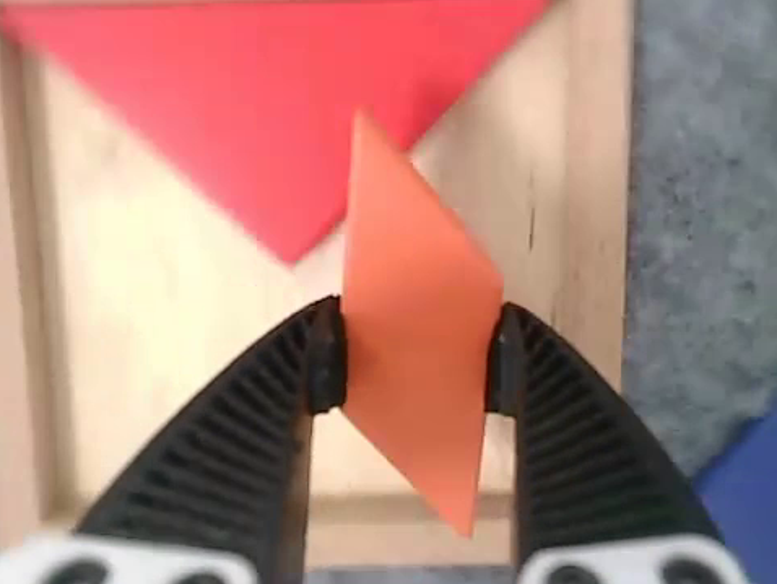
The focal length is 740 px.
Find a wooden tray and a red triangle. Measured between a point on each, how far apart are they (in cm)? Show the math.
Wooden tray: at (116, 290), depth ≈ 14.5 cm
Red triangle: at (246, 90), depth ≈ 13.3 cm
Difference in the image plane ≈ 4.7 cm
Depth difference = 14.5 − 13.3 = 1.2 cm
Distance = √(difference in the image plane² + depth difference²) = √(4.7² + 1.2²) = 4.9 cm
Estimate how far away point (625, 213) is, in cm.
13.7
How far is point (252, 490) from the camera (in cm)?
8.4
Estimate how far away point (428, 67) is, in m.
0.132
